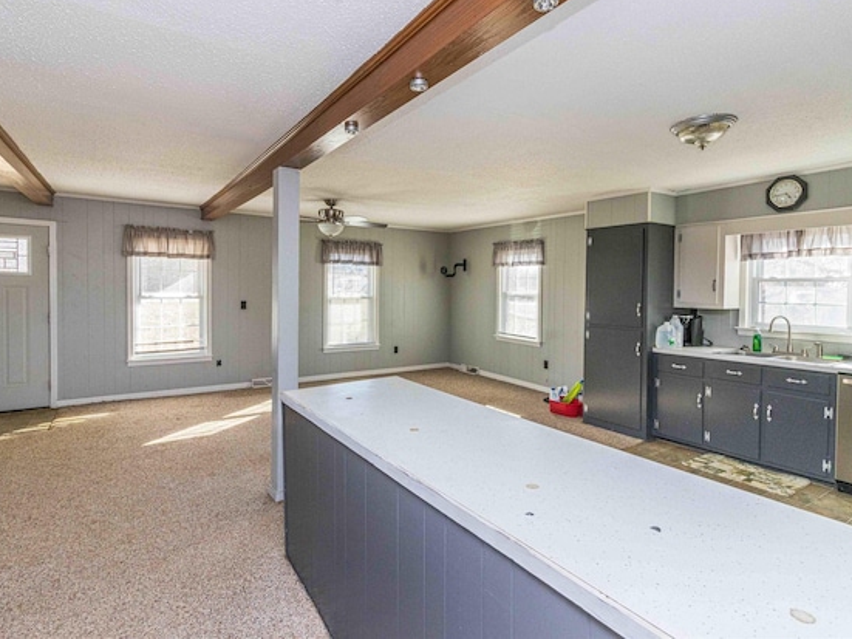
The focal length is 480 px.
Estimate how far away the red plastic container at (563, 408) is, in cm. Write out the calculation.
Endpoints: (548, 409), (583, 408)
Real size ≈ 37.1 cm
Size in the image = √((583 - 548)² + (409 - 408)²) = 35 px
Depth = focal length × real size / size in the image = 480 × 37.1 / 35 = 508.8 cm
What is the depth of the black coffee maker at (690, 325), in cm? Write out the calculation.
Endpoints: (689, 309), (692, 346)
Real size ≈ 35.8 cm
Size in the image = √((692 - 689)² + (346 - 309)²) = 37 px
Depth = focal length × real size / size in the image = 480 × 35.8 / 37 = 464.4 cm
